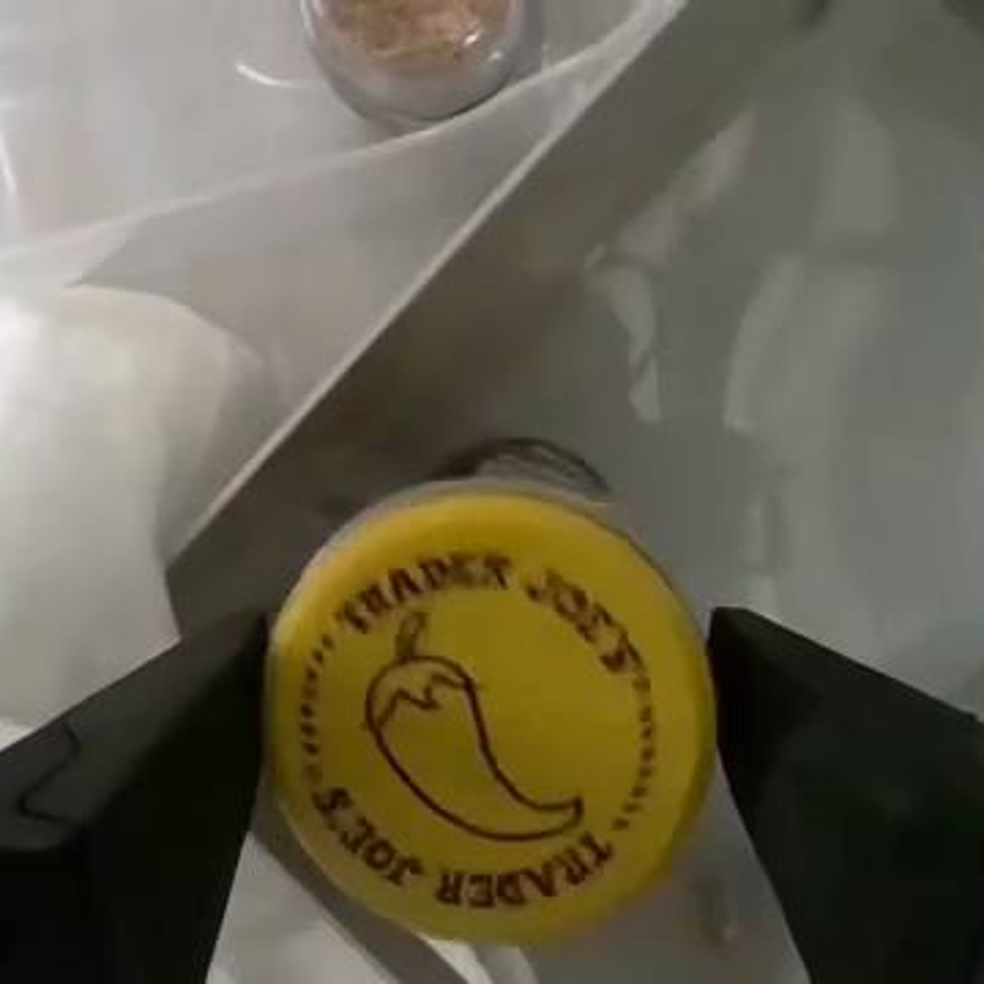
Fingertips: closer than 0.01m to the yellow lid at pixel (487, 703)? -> no
